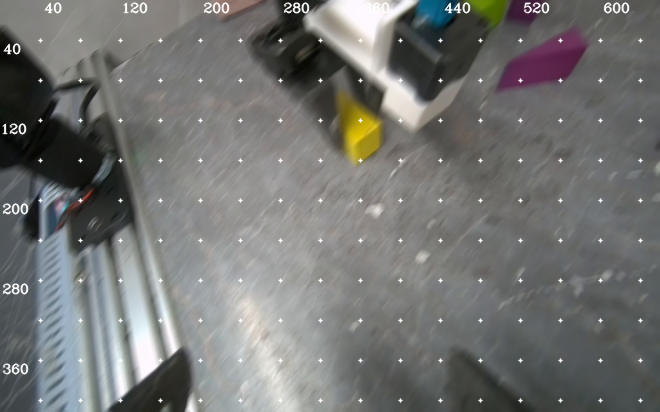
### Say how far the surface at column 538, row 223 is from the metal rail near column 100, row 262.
0.400 m

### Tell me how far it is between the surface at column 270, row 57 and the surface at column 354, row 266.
0.152 m

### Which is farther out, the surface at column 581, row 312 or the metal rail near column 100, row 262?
the metal rail near column 100, row 262

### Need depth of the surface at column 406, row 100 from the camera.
0.133 m

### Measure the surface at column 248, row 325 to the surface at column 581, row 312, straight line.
0.230 m

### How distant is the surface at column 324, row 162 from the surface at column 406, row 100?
0.134 m

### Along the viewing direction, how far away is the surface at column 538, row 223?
0.194 m

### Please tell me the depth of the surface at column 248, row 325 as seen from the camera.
0.203 m

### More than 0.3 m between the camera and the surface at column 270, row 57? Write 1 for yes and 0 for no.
0

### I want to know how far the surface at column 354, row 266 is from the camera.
0.207 m

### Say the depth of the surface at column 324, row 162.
0.259 m

